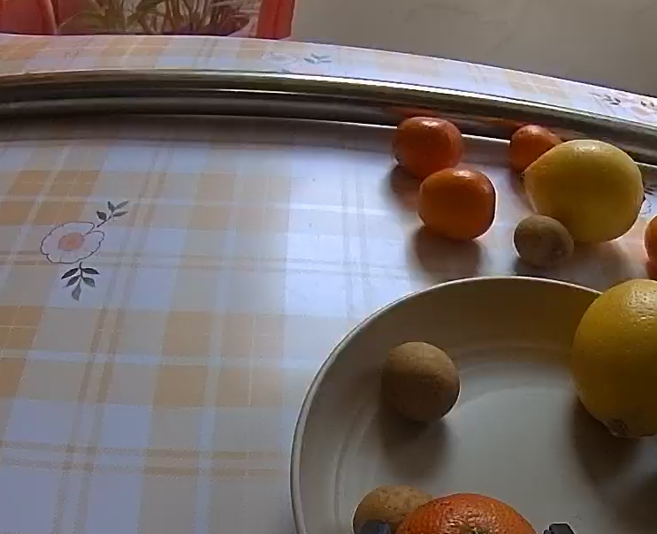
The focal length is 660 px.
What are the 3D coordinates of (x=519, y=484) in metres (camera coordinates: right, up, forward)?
(0.066, -0.076, 0.216)

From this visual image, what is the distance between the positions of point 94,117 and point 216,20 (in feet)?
2.55

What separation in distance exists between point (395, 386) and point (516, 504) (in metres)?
0.06

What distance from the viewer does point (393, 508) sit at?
178 mm

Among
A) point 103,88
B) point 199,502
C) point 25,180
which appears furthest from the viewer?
point 103,88

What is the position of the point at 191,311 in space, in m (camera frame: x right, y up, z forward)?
(-0.057, -0.017, 0.272)

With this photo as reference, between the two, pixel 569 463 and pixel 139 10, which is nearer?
pixel 569 463

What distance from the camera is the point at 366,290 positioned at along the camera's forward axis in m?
0.29

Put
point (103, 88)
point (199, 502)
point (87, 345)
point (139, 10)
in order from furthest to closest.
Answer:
1. point (139, 10)
2. point (103, 88)
3. point (87, 345)
4. point (199, 502)

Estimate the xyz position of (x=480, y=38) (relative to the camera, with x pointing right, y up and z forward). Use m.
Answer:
(0.332, 0.547, 1.468)

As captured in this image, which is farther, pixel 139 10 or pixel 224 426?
pixel 139 10

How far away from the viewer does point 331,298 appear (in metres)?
0.28

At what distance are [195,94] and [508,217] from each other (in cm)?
19.6

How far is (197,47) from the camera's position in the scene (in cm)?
48.8

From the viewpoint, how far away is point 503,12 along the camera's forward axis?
1423mm

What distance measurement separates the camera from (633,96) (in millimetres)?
533

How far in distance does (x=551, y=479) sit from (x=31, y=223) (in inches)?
10.45

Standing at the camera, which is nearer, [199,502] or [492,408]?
[199,502]

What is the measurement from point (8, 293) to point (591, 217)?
27.9 cm

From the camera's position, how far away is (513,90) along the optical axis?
486 mm

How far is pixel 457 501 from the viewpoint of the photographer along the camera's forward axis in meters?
0.13

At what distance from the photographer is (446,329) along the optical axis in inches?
9.94

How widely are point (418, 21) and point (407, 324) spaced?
134.2cm
